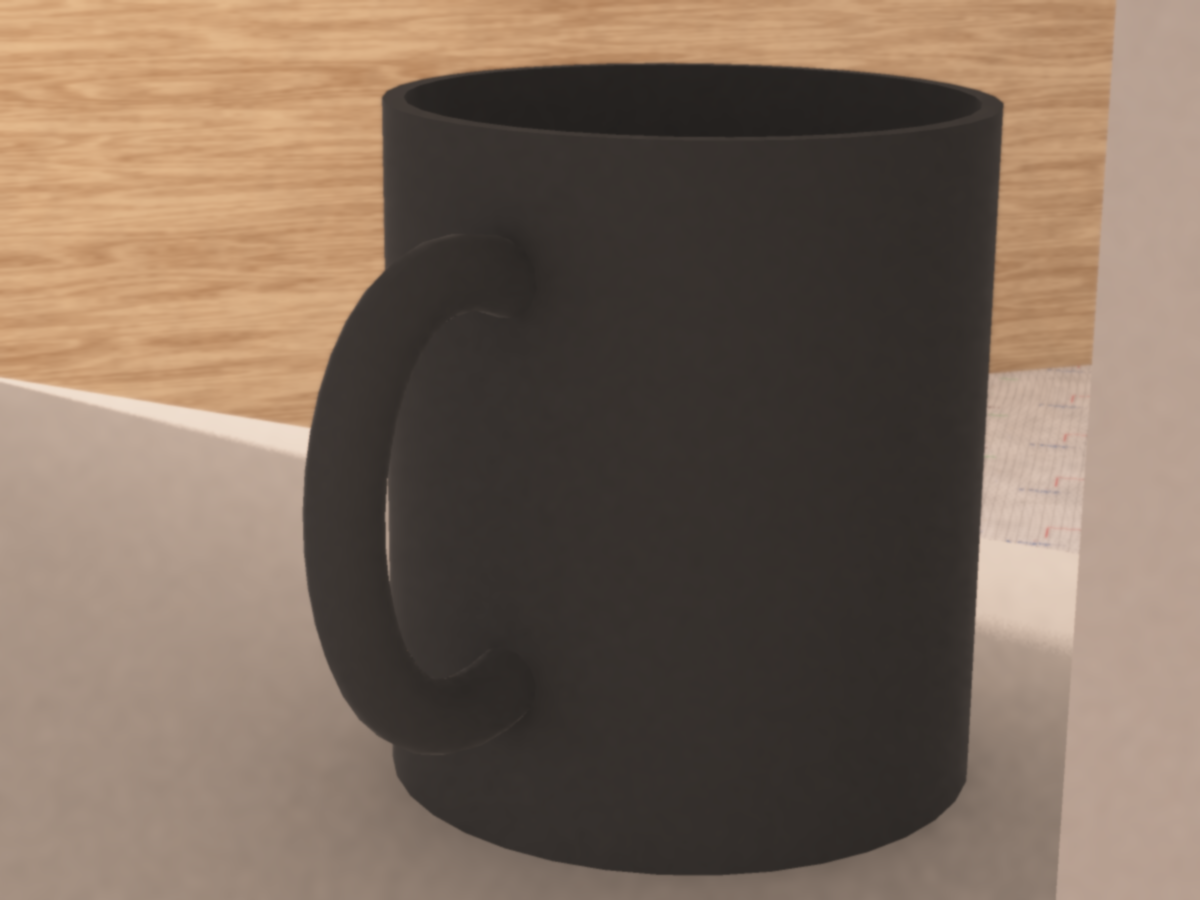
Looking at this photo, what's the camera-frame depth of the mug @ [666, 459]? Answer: around 299 mm
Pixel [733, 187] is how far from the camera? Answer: around 290 mm
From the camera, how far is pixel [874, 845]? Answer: around 323 mm
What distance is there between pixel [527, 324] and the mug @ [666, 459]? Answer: around 25 mm
